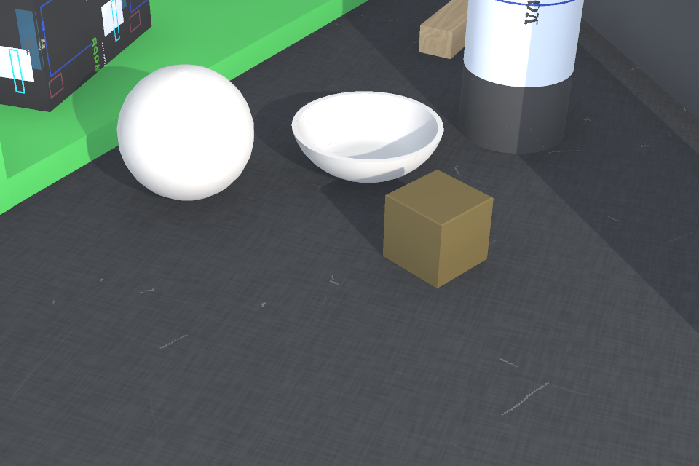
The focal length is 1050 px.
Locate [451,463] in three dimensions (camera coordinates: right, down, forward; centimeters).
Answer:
(3.7, 8.4, 38.2)

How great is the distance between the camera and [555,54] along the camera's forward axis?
1.792ft

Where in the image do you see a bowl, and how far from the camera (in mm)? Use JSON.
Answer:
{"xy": [367, 135], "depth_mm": 578}

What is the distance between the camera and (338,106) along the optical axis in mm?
577

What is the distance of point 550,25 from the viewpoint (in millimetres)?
535

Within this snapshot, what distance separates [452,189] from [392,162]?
51 millimetres

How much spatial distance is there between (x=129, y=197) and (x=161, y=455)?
0.183 metres

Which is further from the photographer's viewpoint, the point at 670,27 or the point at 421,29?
the point at 421,29

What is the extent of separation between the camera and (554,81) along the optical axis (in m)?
0.556

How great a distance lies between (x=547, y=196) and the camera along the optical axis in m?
0.538

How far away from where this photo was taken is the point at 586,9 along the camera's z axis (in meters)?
0.731

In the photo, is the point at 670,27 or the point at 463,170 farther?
the point at 670,27

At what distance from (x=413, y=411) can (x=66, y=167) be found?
245 millimetres

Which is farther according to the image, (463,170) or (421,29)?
(421,29)

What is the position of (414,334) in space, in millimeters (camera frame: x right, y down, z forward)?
(27, 43, 443)

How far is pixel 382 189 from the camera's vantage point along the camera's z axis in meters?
0.541

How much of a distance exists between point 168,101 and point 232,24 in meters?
0.205

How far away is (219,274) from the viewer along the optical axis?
477 millimetres
